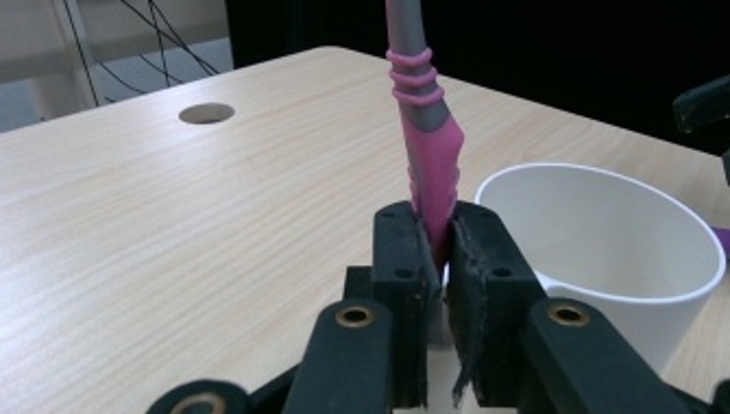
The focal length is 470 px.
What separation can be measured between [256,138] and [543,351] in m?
0.375

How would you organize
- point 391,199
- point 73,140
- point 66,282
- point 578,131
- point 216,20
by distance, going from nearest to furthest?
1. point 66,282
2. point 391,199
3. point 73,140
4. point 578,131
5. point 216,20

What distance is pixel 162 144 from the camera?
1.300 feet

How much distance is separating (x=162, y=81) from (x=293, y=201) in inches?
67.55

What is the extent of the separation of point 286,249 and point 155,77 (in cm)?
175.5

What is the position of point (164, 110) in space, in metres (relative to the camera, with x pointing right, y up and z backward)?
(-0.189, 0.092, -0.459)

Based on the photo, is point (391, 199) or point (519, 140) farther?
point (519, 140)

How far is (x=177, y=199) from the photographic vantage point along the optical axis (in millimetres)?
329

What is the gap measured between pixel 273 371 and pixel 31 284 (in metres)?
0.147

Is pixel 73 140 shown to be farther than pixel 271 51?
No

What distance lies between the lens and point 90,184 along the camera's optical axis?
1.132ft

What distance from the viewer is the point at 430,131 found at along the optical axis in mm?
91

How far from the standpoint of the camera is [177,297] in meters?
0.252

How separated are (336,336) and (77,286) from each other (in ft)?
0.800

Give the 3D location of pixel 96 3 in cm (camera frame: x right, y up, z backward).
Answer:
(-81.2, 62.0, -148.2)

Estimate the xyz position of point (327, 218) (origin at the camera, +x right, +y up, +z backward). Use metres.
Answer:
(-0.024, -0.008, -0.314)

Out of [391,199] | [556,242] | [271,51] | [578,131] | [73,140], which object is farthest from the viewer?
[271,51]

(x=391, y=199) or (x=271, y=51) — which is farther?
(x=271, y=51)

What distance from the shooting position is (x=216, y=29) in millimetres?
1786

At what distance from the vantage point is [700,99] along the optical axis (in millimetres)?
288

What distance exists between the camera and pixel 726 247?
25.6 cm

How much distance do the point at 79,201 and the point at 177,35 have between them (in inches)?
61.43

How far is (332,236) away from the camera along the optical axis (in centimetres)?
29.7
